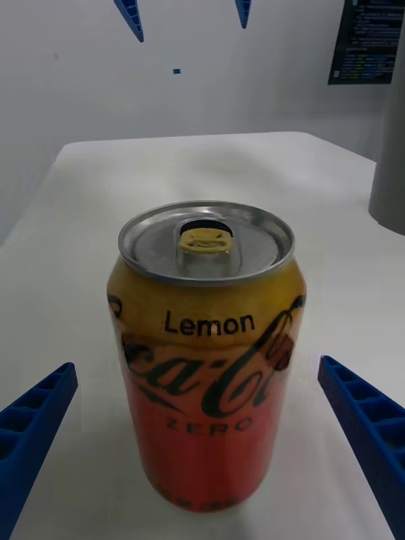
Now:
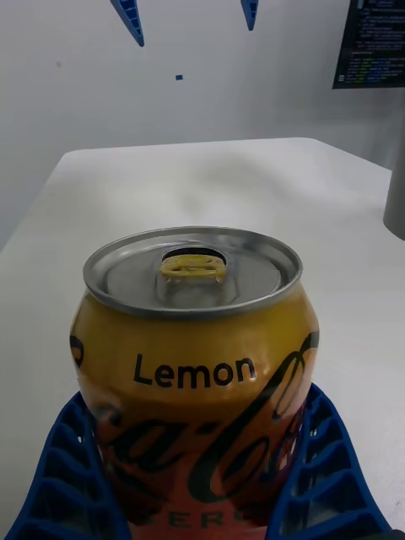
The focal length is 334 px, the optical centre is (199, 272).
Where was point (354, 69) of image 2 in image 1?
[349, 65]
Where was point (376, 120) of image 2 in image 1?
[371, 115]
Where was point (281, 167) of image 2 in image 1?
[274, 160]
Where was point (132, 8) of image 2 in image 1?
[133, 6]
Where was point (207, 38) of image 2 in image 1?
[205, 33]
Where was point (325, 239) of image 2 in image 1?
[312, 225]
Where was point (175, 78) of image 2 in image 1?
[173, 71]
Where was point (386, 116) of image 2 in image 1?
[380, 112]
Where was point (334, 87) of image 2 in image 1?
[329, 82]
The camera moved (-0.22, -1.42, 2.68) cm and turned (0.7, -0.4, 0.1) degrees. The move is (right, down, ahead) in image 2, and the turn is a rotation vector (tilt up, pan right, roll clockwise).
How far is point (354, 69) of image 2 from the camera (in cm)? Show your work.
Same point in image 1: (349, 65)
Lens distortion: too large to triangulate
Depth ≈ 126.4 cm
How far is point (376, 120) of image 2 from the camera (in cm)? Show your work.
Same point in image 1: (371, 115)
Lens distortion: small
Without the rotation = (371, 115) rotated by (-0.7, 0.4, -0.1) degrees = (373, 119)
Parallax in x = 373 - 376 = -3 px, too small to triangulate
Depth ≈ 168.9 cm
